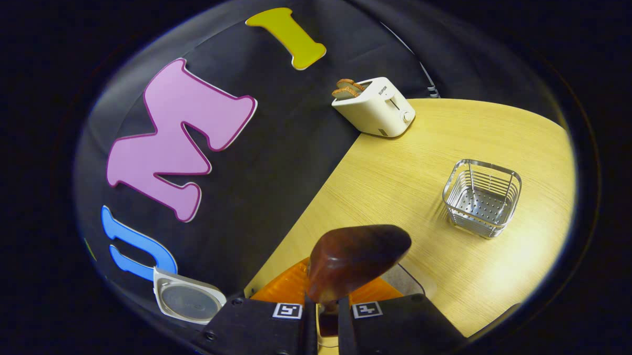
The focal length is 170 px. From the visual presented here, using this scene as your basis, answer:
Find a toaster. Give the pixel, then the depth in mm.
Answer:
(374, 106), 353 mm

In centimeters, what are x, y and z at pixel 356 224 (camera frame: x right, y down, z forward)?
(9.8, 12.9, 38.7)

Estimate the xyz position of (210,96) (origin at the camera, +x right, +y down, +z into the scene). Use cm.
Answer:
(-22.3, -20.0, 26.9)

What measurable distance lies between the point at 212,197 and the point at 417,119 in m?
0.597

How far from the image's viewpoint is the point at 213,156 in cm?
32.6

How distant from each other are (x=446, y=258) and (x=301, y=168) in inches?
17.60

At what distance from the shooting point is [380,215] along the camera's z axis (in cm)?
35.0

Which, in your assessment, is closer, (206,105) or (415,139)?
(206,105)

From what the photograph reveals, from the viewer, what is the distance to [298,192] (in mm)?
526

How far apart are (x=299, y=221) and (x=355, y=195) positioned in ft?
0.758

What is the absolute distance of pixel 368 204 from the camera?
393mm

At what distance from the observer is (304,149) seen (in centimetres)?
48.5

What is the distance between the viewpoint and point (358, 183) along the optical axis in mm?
459

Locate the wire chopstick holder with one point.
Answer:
[481, 198]

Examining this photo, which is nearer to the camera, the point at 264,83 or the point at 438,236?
the point at 438,236

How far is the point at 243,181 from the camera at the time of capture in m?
0.400

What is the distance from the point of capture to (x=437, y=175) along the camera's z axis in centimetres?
28.8

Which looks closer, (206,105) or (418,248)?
(418,248)

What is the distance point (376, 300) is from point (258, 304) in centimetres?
6.4
